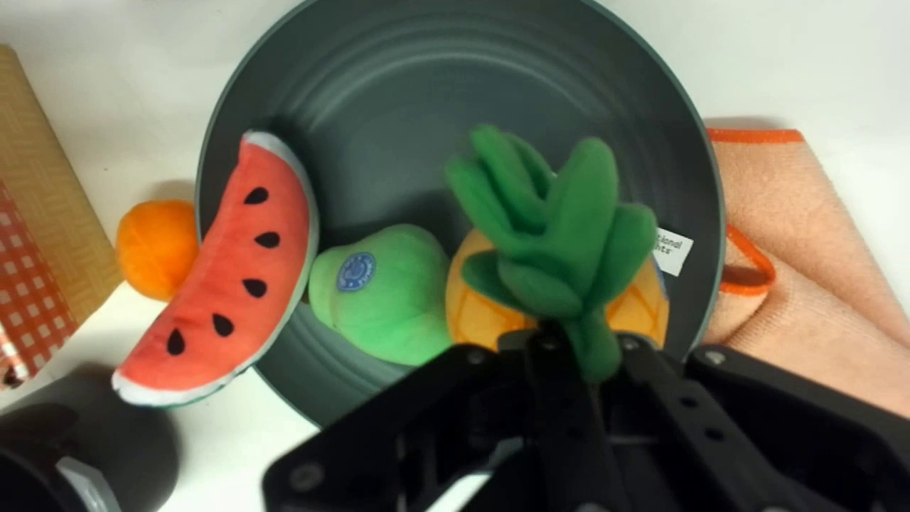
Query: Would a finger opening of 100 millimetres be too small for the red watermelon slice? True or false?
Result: False
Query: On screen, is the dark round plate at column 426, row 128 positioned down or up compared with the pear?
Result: Up
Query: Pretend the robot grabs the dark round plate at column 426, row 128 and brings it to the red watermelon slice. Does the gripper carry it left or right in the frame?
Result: Left
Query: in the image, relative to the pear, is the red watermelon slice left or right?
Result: Left
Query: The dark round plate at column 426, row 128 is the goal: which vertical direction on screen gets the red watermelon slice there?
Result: Up
